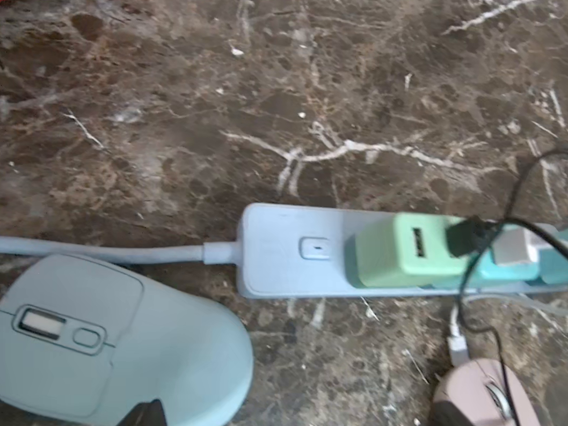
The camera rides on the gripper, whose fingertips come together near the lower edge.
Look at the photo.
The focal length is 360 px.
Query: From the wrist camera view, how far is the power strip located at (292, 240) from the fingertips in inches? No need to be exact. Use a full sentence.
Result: Distance from the claw tips to the power strip located at (292, 240) is estimated at 4 in.
